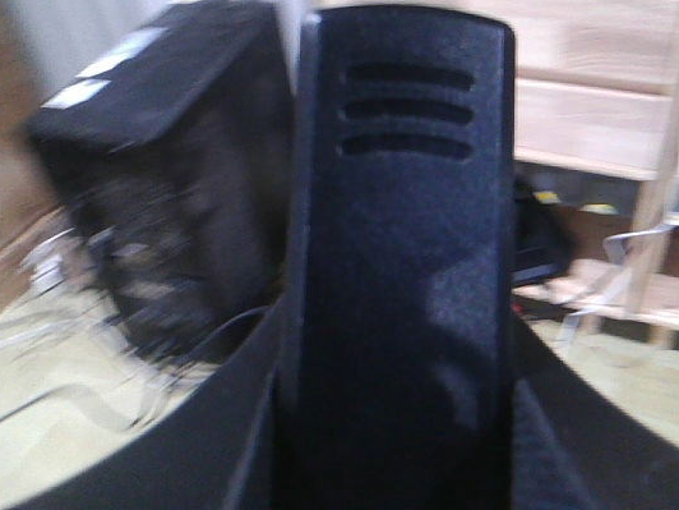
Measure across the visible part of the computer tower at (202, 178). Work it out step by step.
Physical span ≈ 60.7 cm
Edges: (132, 33), (260, 299)
Span in pixels = sqrt((260 - 132)^2 + (299 - 33)^2) = 295 px
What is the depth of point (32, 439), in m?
1.21
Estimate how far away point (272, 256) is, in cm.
142.3
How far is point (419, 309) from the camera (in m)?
0.09
